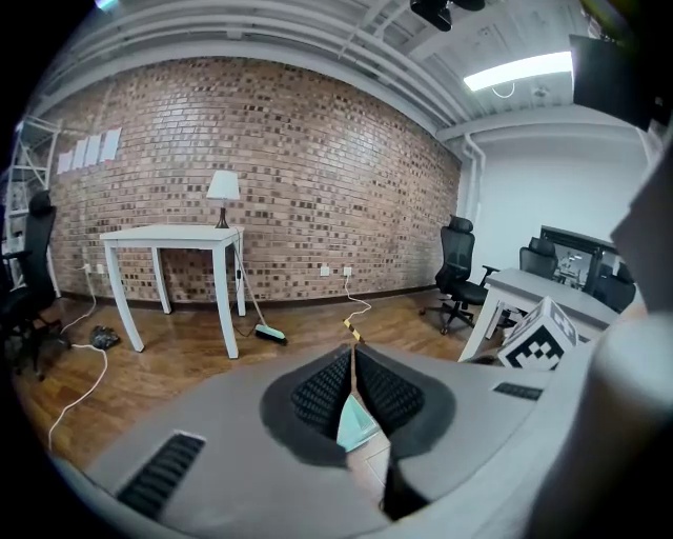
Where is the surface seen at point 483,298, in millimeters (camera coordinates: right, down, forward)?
(1194, 289, 1111)

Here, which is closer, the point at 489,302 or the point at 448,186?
the point at 489,302

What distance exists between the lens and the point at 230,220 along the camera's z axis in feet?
3.411

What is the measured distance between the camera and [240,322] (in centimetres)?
108.5

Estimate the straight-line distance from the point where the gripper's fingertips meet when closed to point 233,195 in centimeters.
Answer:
108.6

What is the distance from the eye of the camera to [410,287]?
2.178 metres

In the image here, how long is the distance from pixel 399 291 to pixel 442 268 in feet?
2.355

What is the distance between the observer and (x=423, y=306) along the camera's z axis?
1.813 meters

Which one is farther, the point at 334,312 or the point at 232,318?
the point at 334,312

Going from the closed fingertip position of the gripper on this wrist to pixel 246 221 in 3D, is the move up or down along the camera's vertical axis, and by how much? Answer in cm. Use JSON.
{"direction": "up", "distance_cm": 39.5}

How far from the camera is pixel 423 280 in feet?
7.478

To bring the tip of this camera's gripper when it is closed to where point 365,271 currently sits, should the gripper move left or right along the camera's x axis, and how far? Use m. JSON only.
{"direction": "right", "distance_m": 0.209}

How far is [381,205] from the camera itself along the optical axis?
5.262ft

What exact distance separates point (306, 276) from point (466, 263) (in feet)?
5.543

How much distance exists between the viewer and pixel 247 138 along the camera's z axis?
35.58 inches

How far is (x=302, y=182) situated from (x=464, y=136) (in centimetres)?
206.8

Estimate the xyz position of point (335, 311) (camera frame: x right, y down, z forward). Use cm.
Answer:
(-9.6, 45.1, 152.3)

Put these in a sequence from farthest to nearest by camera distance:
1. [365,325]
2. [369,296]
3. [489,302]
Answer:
[369,296]
[365,325]
[489,302]

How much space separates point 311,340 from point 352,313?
55.8 cm

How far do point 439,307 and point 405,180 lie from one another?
1.480 m

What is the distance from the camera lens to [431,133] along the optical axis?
161.3 cm

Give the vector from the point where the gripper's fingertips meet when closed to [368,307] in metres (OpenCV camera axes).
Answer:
(0.238, 0.406, 1.557)

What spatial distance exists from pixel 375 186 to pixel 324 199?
1.885 feet

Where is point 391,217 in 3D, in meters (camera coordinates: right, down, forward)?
(0.515, -0.539, 1.704)

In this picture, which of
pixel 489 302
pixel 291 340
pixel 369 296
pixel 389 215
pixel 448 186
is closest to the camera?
pixel 489 302

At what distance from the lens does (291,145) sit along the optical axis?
107.1 centimetres

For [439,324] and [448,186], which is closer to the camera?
[439,324]
